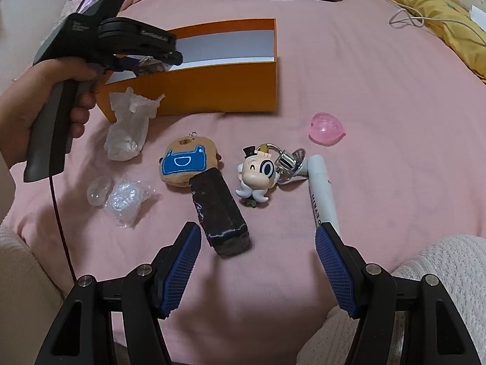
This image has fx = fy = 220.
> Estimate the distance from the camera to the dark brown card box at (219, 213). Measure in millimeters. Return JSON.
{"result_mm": 137}
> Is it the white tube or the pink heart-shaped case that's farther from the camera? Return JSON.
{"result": "pink heart-shaped case"}
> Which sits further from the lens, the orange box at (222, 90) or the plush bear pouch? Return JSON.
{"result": "orange box"}
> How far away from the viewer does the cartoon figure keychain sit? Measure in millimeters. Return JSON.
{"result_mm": 163}
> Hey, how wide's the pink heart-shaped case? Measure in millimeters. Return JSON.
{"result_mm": 37}
